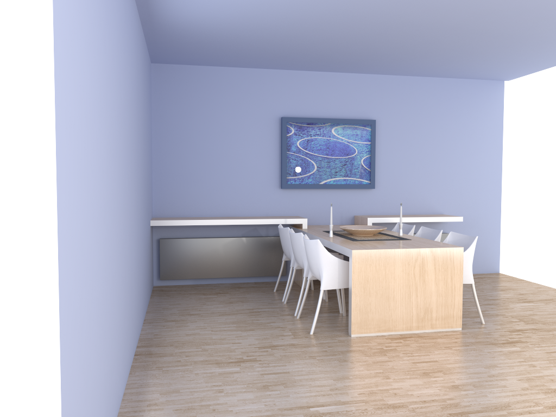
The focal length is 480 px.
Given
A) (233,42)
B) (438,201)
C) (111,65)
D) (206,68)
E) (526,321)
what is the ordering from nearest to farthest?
(111,65)
(526,321)
(233,42)
(206,68)
(438,201)

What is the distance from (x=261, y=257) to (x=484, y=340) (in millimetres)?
2916

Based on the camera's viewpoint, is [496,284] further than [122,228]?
Yes

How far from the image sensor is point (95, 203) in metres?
1.98

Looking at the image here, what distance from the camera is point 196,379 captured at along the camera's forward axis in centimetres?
309

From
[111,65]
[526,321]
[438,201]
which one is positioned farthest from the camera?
[438,201]

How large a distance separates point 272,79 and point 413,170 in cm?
225

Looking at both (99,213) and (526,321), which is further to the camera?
(526,321)

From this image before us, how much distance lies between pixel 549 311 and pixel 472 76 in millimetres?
3270

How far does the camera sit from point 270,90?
19.9ft

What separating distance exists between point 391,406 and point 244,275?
350 cm

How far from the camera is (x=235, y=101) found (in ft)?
19.7

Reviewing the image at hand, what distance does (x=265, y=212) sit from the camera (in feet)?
20.1

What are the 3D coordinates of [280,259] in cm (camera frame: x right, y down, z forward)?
(3, 65, 613)

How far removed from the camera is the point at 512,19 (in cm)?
422

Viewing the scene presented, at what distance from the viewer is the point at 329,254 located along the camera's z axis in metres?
4.05

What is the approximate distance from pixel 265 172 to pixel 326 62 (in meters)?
1.52

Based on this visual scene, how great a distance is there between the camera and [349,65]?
19.3 ft

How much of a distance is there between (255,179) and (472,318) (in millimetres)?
2984

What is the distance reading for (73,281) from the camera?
5.18ft

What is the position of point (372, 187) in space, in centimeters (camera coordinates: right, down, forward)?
(125, -28, 633)

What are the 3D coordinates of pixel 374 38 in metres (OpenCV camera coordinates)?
(0.95, -1.69, 4.77)

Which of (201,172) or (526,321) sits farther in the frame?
(201,172)
